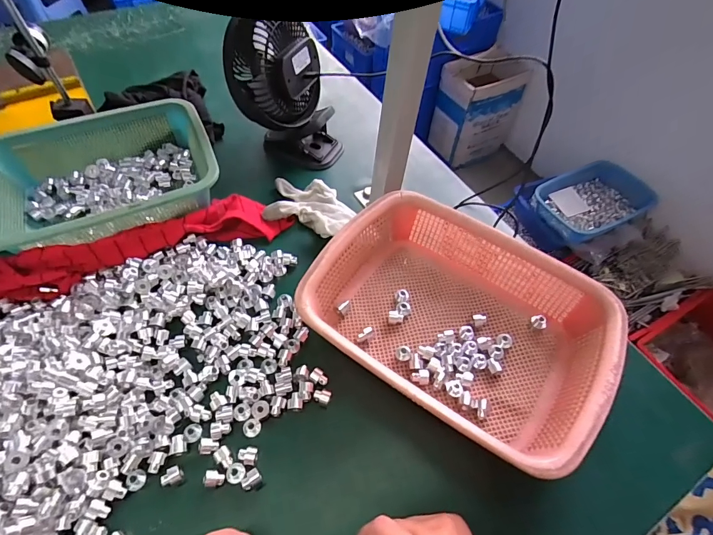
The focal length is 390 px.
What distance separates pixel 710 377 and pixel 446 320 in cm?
108.7

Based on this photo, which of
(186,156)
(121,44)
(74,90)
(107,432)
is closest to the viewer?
(107,432)

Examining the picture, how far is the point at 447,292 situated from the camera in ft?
1.595

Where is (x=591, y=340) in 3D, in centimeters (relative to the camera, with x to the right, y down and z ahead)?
(23.9, 7.5, 39.8)

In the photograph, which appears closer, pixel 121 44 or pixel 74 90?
pixel 74 90

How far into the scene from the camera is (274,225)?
527 millimetres

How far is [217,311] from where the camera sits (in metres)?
0.446

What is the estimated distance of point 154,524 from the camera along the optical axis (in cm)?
34.2

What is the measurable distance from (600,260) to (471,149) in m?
0.652

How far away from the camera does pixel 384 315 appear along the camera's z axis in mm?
463

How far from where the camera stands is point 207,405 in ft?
1.275

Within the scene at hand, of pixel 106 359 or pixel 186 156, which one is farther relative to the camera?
pixel 186 156

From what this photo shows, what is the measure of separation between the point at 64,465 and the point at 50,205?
345 millimetres

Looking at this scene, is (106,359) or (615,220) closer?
(106,359)

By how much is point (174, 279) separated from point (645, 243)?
1304 millimetres

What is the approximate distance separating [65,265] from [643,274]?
1365 millimetres

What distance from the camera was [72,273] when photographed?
443mm

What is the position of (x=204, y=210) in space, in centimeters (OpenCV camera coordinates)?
(-19.7, -7.3, 50.7)

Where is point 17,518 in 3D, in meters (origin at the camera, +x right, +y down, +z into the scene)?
(-0.269, 0.199, 0.311)

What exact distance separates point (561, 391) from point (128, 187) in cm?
58.3

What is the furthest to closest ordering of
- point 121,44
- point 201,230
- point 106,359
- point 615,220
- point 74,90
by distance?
point 615,220
point 121,44
point 74,90
point 201,230
point 106,359

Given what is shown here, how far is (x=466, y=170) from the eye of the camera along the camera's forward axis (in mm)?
1639

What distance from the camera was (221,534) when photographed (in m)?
0.280
